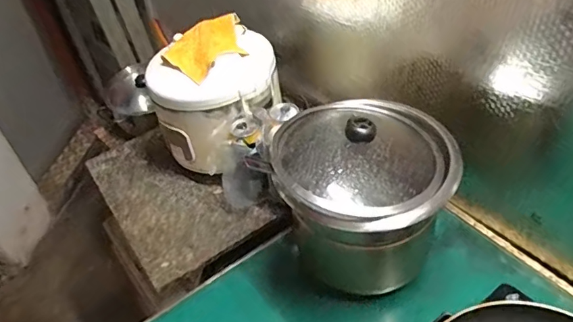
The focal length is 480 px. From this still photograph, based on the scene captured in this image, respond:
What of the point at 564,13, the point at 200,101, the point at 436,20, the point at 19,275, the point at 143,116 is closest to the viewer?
the point at 564,13

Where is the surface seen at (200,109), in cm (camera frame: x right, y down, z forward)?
(-16.7, -10.0, 92.5)

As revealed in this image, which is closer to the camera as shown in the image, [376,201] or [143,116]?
[376,201]

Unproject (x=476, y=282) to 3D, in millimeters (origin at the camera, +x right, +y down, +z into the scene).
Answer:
(305, 194, 766)

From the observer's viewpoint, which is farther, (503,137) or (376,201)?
(503,137)

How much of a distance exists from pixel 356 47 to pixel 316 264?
0.436 m

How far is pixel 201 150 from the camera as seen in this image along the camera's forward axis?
96.3 centimetres

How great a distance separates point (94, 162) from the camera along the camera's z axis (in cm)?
113.7

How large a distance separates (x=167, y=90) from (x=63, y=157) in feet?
5.293

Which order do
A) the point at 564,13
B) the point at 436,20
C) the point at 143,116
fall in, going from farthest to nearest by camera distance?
1. the point at 143,116
2. the point at 436,20
3. the point at 564,13

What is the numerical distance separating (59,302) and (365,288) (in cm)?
151.2

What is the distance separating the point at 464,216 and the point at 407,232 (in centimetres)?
26.9

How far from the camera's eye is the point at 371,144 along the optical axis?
66.8 centimetres

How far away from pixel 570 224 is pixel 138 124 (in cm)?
104.7

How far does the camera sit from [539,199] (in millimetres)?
761

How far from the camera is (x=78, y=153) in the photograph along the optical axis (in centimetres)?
228.5

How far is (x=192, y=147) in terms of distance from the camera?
968 mm

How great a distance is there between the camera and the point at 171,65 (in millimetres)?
936

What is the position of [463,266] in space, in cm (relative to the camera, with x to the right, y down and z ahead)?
(29.2, 17.5, 79.1)

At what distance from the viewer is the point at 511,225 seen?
0.827 m

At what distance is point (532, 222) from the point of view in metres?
0.792

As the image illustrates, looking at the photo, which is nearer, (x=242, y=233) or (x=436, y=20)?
(x=436, y=20)

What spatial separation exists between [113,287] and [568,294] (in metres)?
1.582
